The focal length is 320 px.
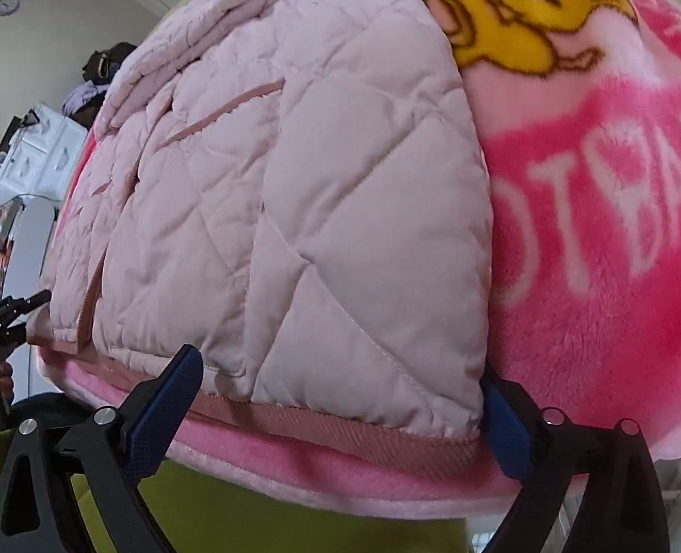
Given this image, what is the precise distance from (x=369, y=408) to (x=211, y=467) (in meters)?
0.116

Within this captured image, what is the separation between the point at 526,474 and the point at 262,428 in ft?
0.341

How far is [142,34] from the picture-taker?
76.62 inches

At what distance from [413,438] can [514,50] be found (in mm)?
196

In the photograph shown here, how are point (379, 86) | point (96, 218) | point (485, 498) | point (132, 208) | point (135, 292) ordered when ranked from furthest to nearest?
point (96, 218) → point (132, 208) → point (135, 292) → point (379, 86) → point (485, 498)

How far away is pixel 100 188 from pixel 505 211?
1.358ft

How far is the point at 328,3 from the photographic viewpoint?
187 mm

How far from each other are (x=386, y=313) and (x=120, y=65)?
256.4cm

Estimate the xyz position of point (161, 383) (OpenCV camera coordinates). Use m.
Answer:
(-0.055, 0.034, 0.082)

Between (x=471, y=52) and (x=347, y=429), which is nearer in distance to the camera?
(x=347, y=429)

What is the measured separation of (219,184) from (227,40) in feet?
0.839

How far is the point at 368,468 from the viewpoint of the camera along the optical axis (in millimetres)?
105

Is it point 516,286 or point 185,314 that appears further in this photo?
point 185,314

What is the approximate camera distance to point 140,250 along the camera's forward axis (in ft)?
0.574

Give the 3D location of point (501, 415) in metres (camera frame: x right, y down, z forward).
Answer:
(0.046, 0.040, 0.075)

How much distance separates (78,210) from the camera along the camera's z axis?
34.1cm

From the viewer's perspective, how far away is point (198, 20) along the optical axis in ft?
0.827

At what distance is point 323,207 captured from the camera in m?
0.110

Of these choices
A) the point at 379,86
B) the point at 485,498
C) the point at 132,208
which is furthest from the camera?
the point at 132,208

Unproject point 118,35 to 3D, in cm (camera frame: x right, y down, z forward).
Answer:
(-200.5, -217.8, 168.6)

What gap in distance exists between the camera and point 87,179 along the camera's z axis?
0.379 m

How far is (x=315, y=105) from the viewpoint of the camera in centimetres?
14.0

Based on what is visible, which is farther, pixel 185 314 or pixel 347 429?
pixel 185 314
